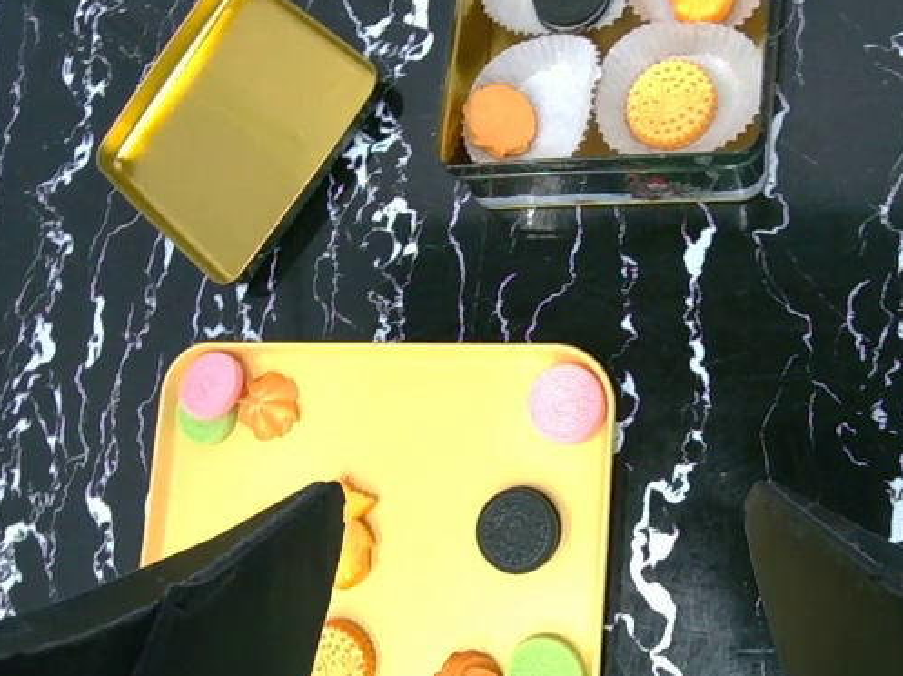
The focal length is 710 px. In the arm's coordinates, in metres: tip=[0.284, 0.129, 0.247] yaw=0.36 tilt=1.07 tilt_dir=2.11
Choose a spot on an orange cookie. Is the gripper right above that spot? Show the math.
Orange cookie: at (671, 108)
Spot straight below the gripper: (693, 515)
Offset right in the picture ≈ 0.002 m
Offset up in the picture ≈ 0.214 m
Picture right, in the arm's axes = (cos(yaw), sin(yaw)) = (cos(0.36), sin(0.36)) = (0.936, 0.352)
Picture up, in the arm's axes = (-sin(yaw), cos(yaw)) = (-0.352, 0.936)
Move = offset right · picture right + offset up · picture up = 0.002 · (0.936, 0.352) + 0.214 · (-0.352, 0.936) = (-0.073, 0.201) m
Goal = tip + move = (0.284, 0.129) + (-0.073, 0.201) = (0.211, 0.330) m
Distance to move = √((-0.073)² + 0.201²) = 0.214 m
Lined up (within 0.02 m)? 0.214 ≥ 0.02, so no
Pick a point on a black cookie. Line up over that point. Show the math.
Black cookie: at (516, 520)
Spot straight below the gripper: (693, 515)
Offset right in the picture ≈ -0.092 m
Offset up in the picture ≈ -0.002 m
Picture right, in the arm's axes = (cos(yaw), sin(yaw)) = (cos(0.36), sin(0.36)) = (0.936, 0.352)
Picture up, in the arm's axes = (-sin(yaw), cos(yaw)) = (-0.352, 0.936)
Move = offset right · picture right + offset up · picture up = -0.092 · (0.936, 0.352) + (-0.002) · (-0.352, 0.936) = (-0.085, -0.034) m
Goal = tip + move = (0.284, 0.129) + (-0.085, -0.034) = (0.199, 0.095) m
Distance to move = √((-0.085)² + (-0.034)²) = 0.092 m
Already lined up (within 0.02 m)? 0.092 ≥ 0.02, so no
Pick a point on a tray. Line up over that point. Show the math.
Tray: at (427, 426)
Spot straight below the gripper: (693, 515)
Offset right in the picture ≈ -0.150 m
Offset up in the picture ≈ 0.054 m
Picture right, in the arm's axes = (cos(yaw), sin(yaw)) = (cos(0.36), sin(0.36)) = (0.936, 0.352)
Picture up, in the arm's axes = (-sin(yaw), cos(yaw)) = (-0.352, 0.936)
Move = offset right · picture right + offset up · picture up = -0.150 · (0.936, 0.352) + 0.054 · (-0.352, 0.936) = (-0.159, -0.002) m
Goal = tip + move = (0.284, 0.129) + (-0.159, -0.002) = (0.125, 0.127) m
Distance to move = √((-0.159)² + (-0.002)²) = 0.159 m
Already lined up (within 0.02 m)? 0.159 ≥ 0.02, so no
